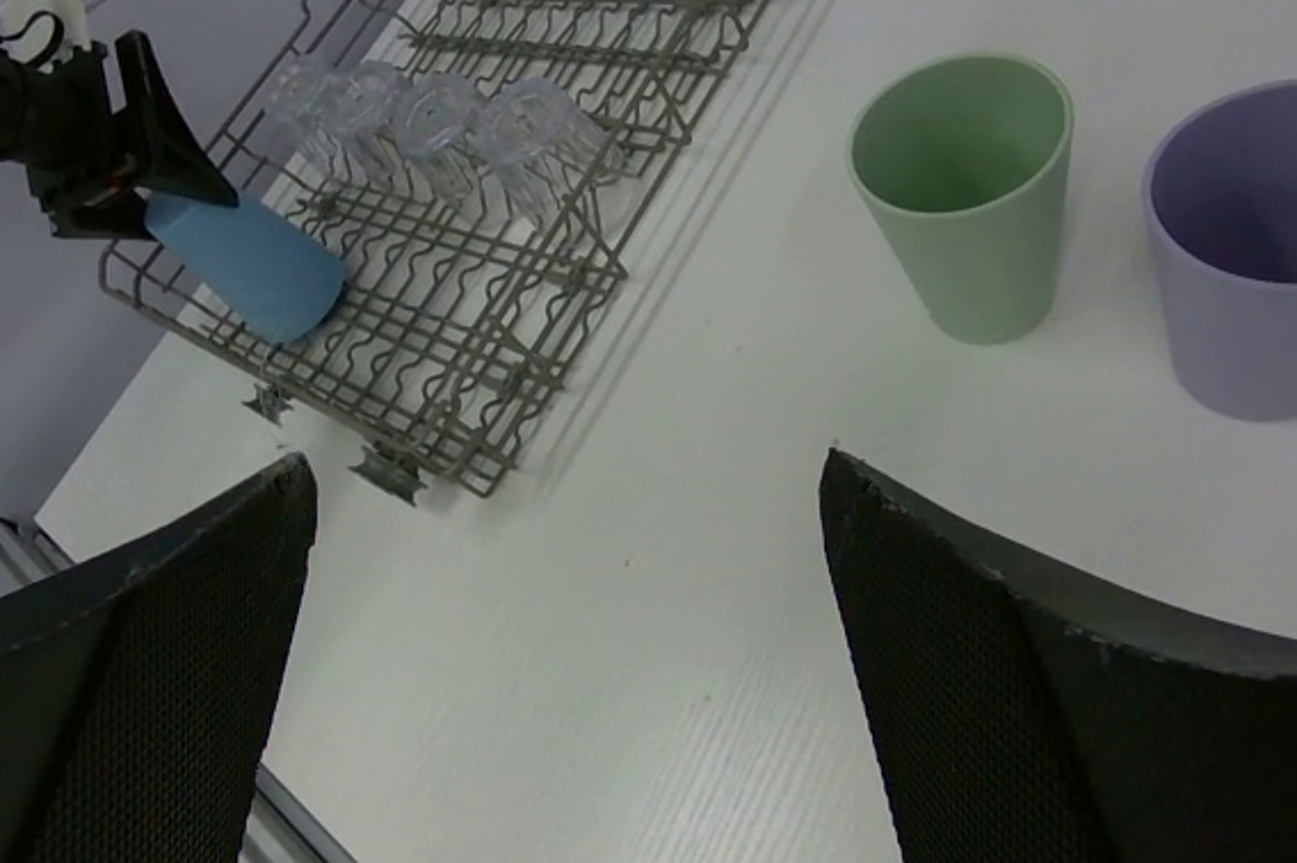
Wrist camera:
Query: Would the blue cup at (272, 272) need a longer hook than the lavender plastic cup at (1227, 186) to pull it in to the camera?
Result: yes
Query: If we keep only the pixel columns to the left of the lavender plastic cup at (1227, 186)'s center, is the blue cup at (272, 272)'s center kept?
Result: yes
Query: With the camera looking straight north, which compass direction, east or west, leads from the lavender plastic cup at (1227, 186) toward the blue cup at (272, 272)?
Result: west
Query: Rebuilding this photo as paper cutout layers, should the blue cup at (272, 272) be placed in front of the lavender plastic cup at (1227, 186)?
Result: no
